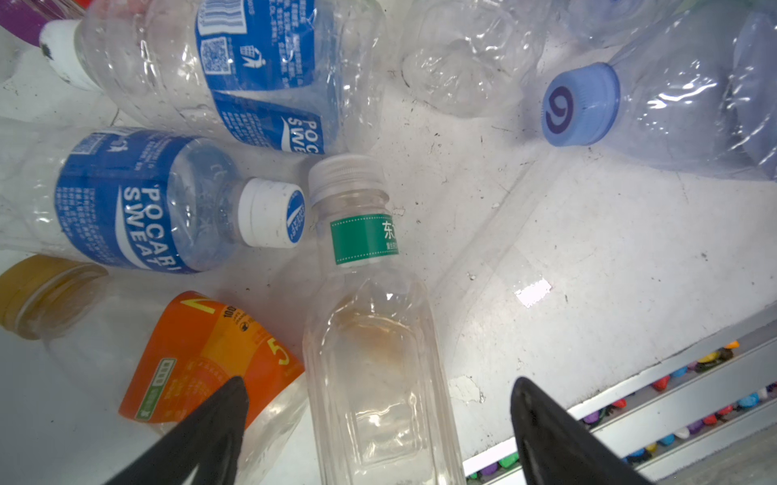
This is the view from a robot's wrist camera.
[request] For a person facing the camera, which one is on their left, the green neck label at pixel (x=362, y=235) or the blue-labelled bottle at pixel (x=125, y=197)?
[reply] The green neck label.
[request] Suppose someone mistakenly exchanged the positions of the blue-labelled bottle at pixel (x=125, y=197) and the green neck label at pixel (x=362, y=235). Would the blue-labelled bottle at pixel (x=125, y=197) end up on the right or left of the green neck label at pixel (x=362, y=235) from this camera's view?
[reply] Right.
